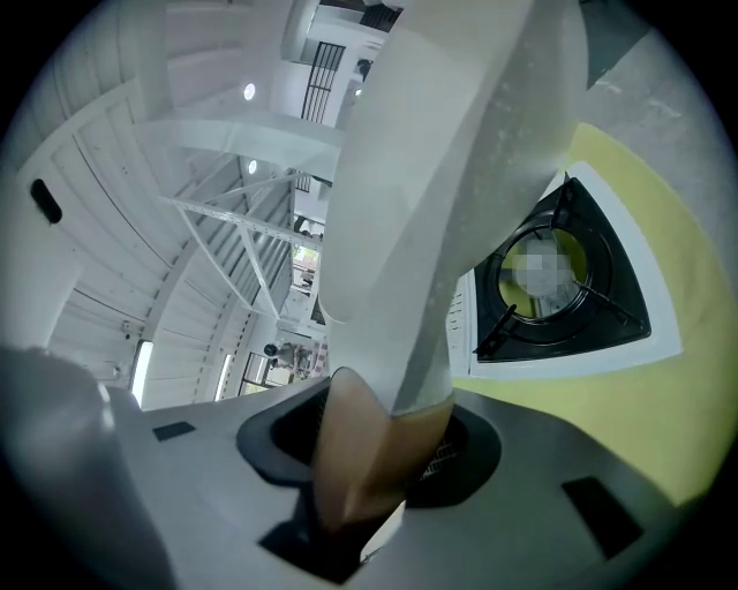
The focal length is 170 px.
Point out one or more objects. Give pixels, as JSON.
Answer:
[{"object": "frying pan", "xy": [461, 150]}, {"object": "stove", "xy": [575, 356]}]

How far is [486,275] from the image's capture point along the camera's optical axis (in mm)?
264

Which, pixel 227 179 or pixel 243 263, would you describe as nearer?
pixel 227 179

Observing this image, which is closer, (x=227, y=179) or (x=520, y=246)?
(x=520, y=246)

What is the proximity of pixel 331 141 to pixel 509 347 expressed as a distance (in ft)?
3.608

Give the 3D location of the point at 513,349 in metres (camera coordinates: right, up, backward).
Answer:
(0.194, -0.074, -0.187)

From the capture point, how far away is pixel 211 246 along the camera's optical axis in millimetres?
992

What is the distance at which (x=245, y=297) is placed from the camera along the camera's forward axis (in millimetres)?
1898

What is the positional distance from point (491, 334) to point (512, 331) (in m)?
0.030

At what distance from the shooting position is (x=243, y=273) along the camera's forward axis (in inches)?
65.92

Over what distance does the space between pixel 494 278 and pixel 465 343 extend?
11.8cm

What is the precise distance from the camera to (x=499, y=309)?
0.224 meters

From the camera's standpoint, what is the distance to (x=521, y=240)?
8.25 inches

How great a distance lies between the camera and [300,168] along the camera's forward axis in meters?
0.851

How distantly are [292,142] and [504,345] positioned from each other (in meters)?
1.171

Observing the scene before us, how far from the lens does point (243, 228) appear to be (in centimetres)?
71.4

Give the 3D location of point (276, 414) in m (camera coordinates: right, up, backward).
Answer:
(-0.040, -0.053, -0.063)

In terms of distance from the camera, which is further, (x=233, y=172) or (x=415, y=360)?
(x=233, y=172)
